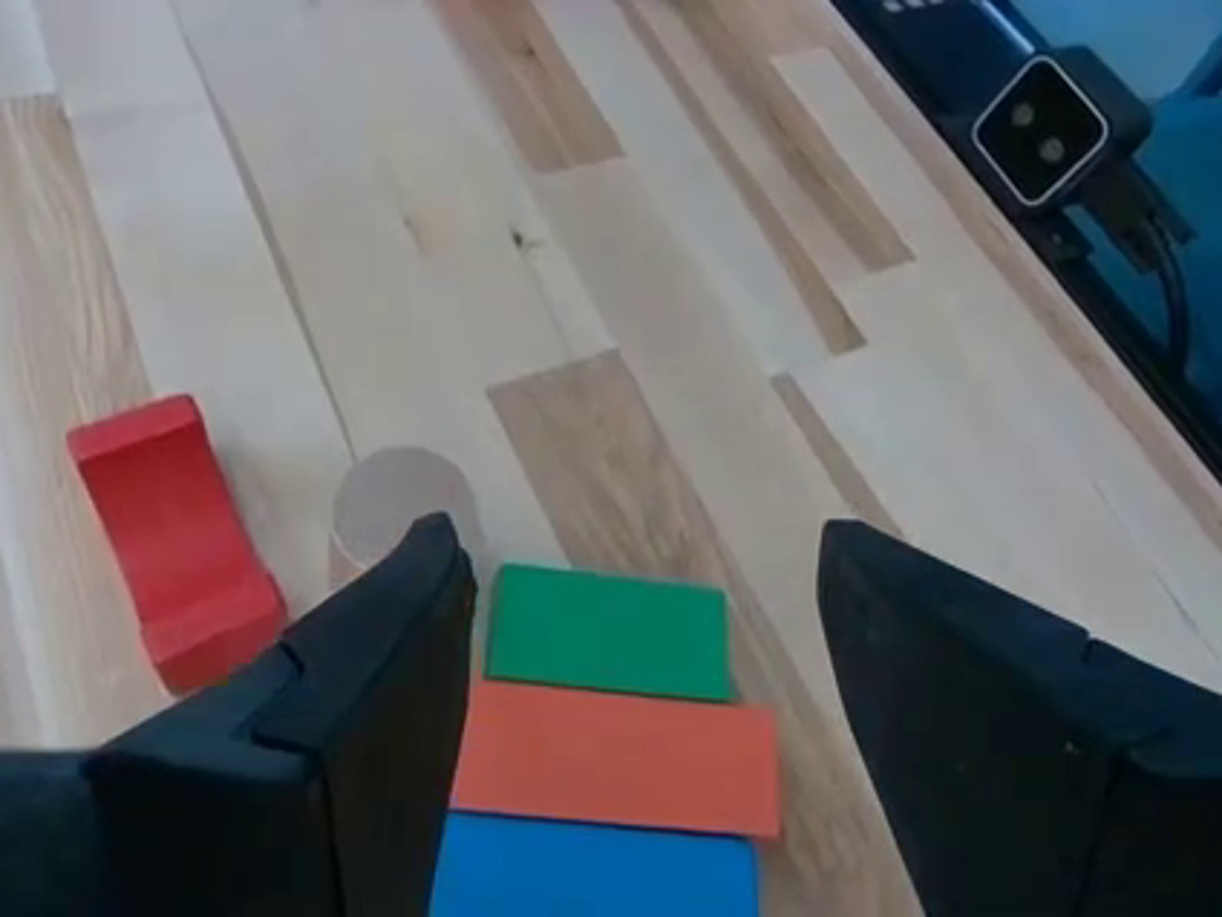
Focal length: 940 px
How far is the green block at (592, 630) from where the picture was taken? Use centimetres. 23.3 cm
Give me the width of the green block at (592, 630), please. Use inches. 1.1 in
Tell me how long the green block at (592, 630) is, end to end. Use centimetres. 6.1 cm
